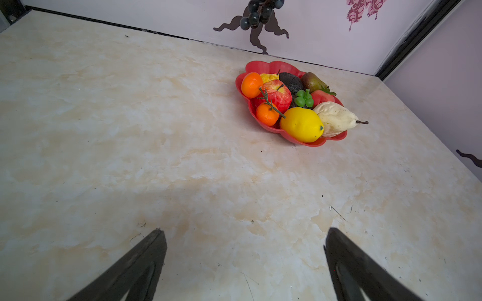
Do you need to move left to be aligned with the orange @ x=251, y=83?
no
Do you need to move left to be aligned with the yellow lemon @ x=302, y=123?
no
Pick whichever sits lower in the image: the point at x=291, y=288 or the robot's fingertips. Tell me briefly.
The point at x=291, y=288 is lower in the image.
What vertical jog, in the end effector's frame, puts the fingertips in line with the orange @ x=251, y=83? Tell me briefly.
Move the gripper 4.4 cm up.
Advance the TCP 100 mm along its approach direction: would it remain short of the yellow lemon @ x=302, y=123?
yes
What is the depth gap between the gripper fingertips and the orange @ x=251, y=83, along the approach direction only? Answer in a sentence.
The approach depth from the fingertips to the orange @ x=251, y=83 is about 25.1 cm.
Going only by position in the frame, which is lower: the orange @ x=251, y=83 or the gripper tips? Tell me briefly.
In the frame, the gripper tips appear lower than the orange @ x=251, y=83.
